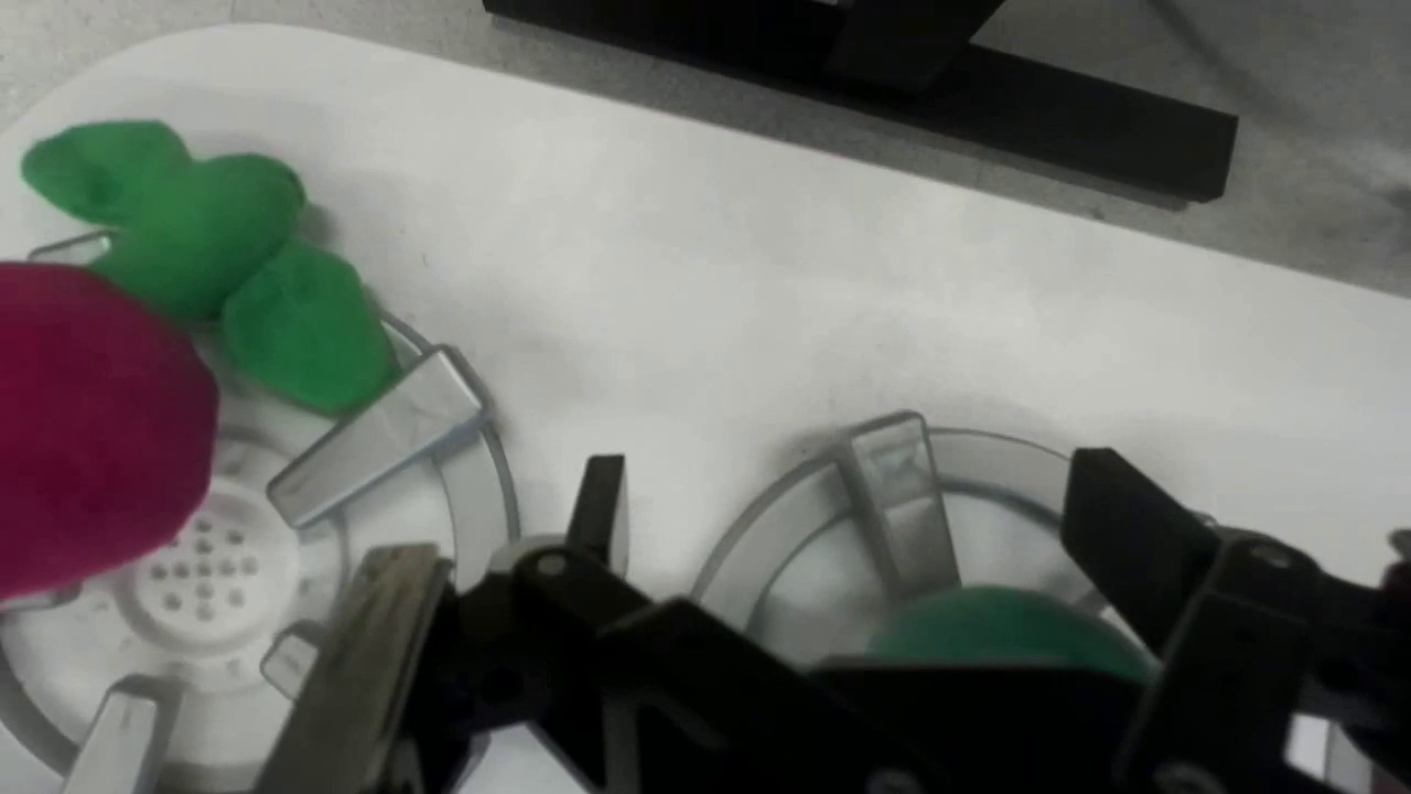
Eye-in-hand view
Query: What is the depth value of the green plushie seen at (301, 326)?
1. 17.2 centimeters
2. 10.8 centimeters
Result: 1. 17.2 centimeters
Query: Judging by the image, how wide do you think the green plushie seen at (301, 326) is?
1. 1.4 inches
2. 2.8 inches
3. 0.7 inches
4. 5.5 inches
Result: 1. 1.4 inches
